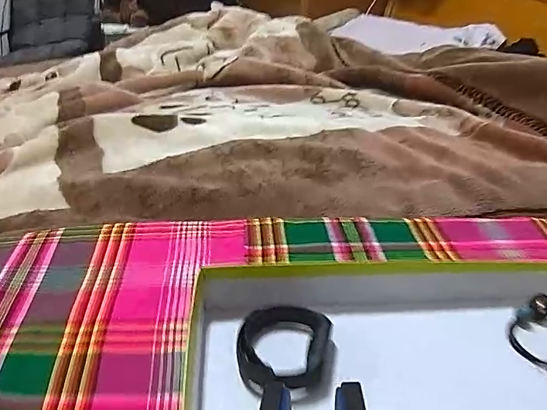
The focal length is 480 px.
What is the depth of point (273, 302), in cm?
31.0
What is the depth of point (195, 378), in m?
0.246
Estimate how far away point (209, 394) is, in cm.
25.3
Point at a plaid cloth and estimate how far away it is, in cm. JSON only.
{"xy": [36, 401], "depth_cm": 23.1}
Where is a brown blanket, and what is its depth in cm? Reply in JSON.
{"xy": [226, 111], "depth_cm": 80.9}
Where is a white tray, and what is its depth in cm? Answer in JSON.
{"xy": [419, 332], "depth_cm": 30.8}
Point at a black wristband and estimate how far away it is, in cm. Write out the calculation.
Position in the image: (260, 321)
Opposite edges: (236, 345), (326, 348)
Span in pixels = √((326 - 236)² + (348 - 345)²) = 90 px
Real span ≈ 5.1 cm
Distance = focal length · real span / span in pixels = 480 · 5.1 / 90 = 27.2 cm
